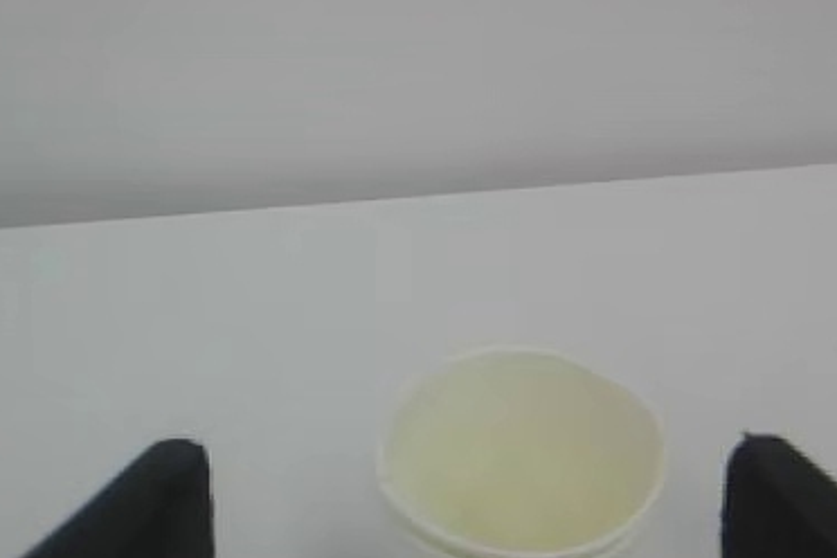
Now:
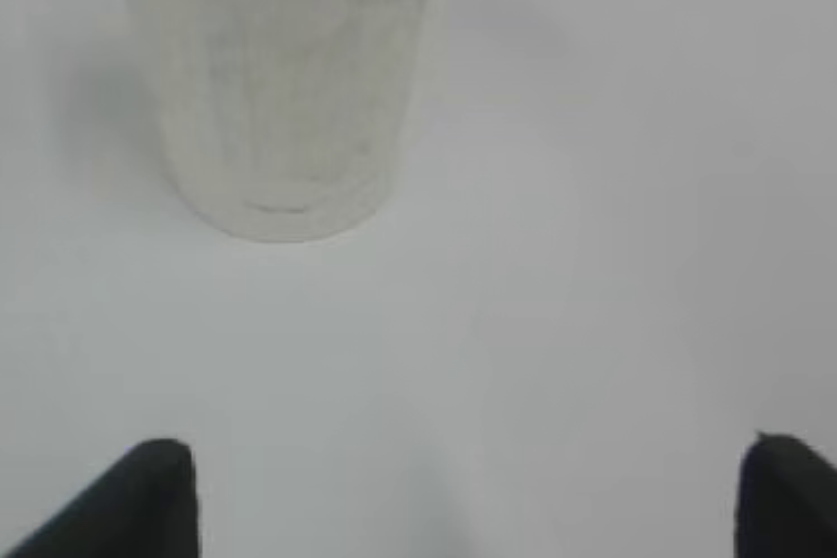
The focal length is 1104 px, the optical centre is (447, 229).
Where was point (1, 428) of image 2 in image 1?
out of view
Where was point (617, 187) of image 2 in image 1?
out of view
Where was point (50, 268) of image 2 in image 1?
out of view
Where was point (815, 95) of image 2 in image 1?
out of view
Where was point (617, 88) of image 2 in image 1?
out of view
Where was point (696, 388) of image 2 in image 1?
out of view
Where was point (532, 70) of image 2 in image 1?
out of view
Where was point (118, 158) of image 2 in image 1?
out of view
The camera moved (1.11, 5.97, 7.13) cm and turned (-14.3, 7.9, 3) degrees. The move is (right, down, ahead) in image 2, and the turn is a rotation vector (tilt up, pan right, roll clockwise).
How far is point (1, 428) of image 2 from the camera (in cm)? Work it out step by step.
Same point in image 1: out of view, so can't triangulate
Depth ≈ 20.7 cm
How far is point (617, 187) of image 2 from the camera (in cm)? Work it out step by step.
Same point in image 1: out of view, so can't triangulate
Depth ≈ 26.9 cm
